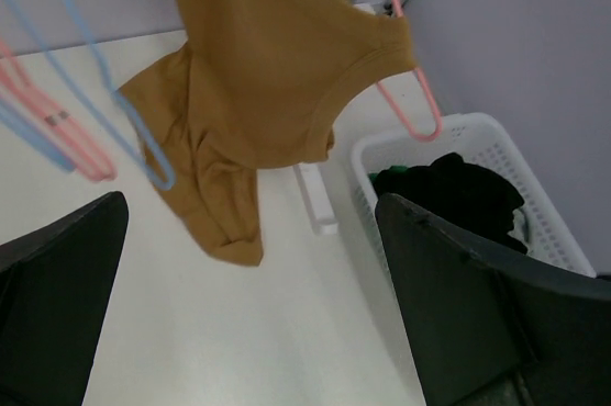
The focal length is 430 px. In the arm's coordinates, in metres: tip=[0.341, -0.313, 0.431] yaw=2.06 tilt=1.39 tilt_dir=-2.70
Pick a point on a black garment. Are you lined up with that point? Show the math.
Black garment: at (475, 199)
Spot straight below the gripper: (175, 337)
Offset right in the image ~ 0.314 m
Offset up in the image ~ 0.139 m
Image right, in the arm's axes = (cos(yaw), sin(yaw)) = (cos(2.06), sin(2.06)) = (-0.470, 0.883)
Image up, in the arm's axes = (-sin(yaw), cos(yaw)) = (-0.883, -0.470)
Move = offset right * image right + offset up * image up = 0.314 * (-0.470, 0.883) + 0.139 * (-0.883, -0.470) = (-0.270, 0.212) m
Goal = tip + move = (0.341, -0.313) + (-0.270, 0.212) = (0.071, -0.101) m
Length of the move = sqrt((-0.270)**2 + 0.212**2) = 0.343 m
Lined up (within 0.02 m)? 0.343 >= 0.02, so no
